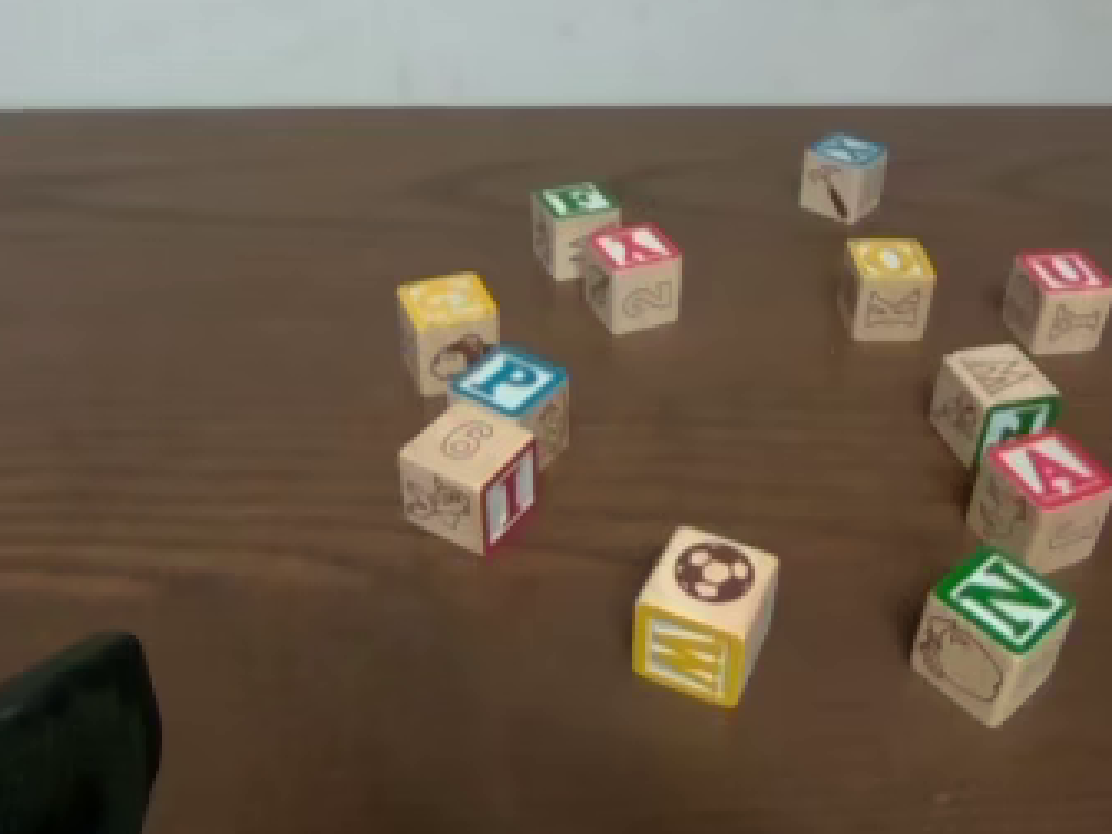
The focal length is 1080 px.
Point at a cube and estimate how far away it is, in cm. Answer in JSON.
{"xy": [706, 600], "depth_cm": 27.6}
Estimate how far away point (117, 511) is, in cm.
33.4
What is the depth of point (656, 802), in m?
0.262
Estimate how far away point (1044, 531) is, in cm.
31.5
